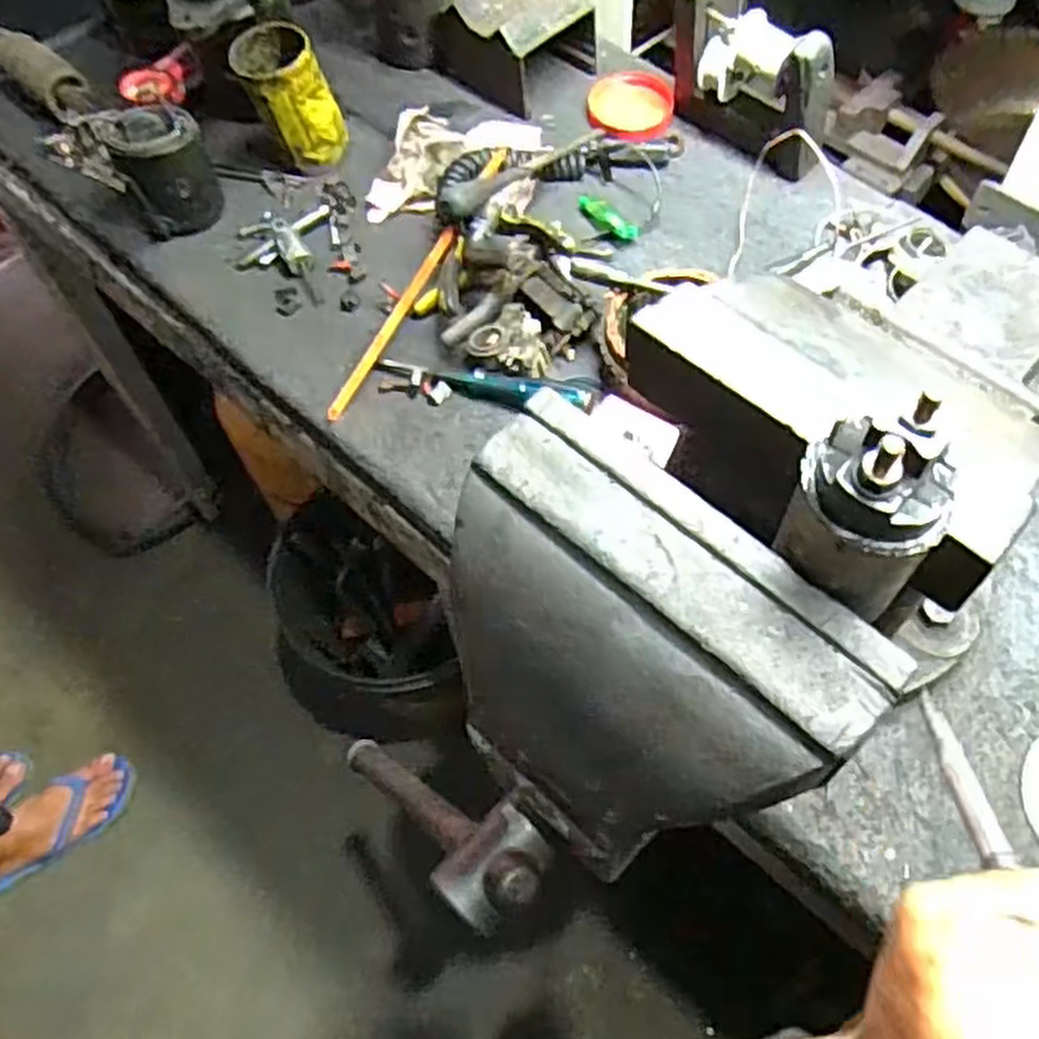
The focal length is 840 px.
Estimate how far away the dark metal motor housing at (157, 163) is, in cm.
77.0
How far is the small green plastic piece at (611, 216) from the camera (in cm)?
79.7
